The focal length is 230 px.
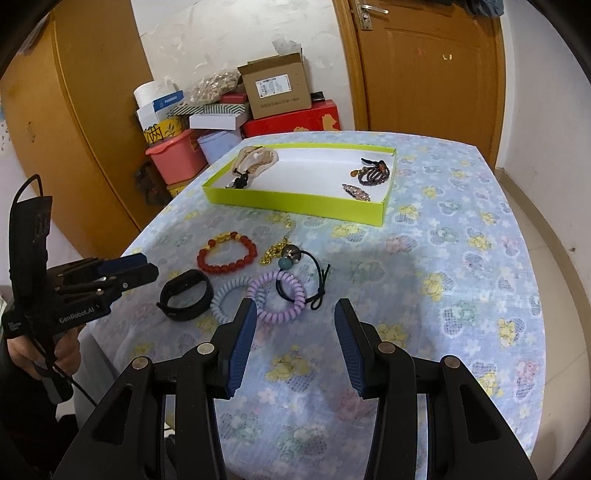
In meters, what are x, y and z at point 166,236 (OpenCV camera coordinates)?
(-0.203, -0.018, 0.322)

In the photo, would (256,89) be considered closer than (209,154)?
Yes

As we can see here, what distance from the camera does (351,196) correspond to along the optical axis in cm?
28.6

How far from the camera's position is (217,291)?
0.226 m

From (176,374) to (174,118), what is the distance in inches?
40.03

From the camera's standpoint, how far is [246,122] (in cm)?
82.8

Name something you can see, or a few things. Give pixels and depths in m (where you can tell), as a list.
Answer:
- green tray (296,201): 0.270 m
- red bead bracelet (227,251)
- shell necklace (255,159)
- wooden door (425,67)
- gold chain (273,253)
- black band (187,295)

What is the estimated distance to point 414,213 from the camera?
9.62 inches

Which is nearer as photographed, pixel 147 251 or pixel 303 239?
pixel 303 239

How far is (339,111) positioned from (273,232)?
3.046 feet

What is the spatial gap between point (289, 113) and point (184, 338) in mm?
876

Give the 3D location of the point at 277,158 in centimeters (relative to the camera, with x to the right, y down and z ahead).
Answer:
(-3.2, -16.8, 40.5)

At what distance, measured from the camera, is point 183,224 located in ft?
1.091

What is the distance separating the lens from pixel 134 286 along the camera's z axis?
168 millimetres

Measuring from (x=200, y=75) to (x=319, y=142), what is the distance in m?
0.866

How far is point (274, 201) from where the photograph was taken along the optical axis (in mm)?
286

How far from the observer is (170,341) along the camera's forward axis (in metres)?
0.191

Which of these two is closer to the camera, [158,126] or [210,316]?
[210,316]
